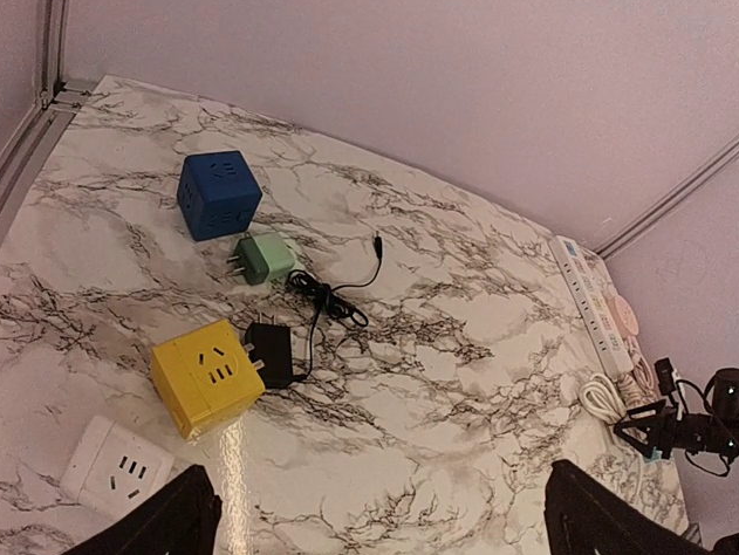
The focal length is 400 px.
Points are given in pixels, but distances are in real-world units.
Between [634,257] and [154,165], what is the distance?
3.381ft

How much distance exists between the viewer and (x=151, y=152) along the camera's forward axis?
37.8 centimetres

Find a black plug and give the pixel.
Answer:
(273,351)

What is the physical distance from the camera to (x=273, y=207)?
42.5cm

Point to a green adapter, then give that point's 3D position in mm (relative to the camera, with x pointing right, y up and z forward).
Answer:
(264, 259), at (-95, 17, 350)

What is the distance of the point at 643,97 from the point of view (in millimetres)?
539

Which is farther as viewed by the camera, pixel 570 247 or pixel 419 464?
pixel 570 247

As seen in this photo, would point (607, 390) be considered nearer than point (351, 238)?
No

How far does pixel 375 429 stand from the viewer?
0.342m

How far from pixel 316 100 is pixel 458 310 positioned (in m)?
0.343

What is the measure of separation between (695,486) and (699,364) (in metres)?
0.274

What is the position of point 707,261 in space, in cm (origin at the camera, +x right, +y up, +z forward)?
(77.6, 4.1, 67.7)

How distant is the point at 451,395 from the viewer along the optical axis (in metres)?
0.410

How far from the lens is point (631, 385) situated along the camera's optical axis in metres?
0.647

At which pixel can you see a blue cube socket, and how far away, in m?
(219, 196), 0.321 m

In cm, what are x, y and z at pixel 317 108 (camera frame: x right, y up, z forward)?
(-7.3, 23.7, 51.9)

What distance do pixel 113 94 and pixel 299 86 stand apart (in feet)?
0.813

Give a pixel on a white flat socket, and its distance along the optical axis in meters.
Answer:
(115, 467), 0.177 meters

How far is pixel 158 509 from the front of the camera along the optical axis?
0.222ft

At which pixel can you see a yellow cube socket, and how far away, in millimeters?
[205, 376], 236 millimeters

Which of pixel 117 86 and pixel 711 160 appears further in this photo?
pixel 711 160

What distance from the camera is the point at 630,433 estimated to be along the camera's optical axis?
1.718ft
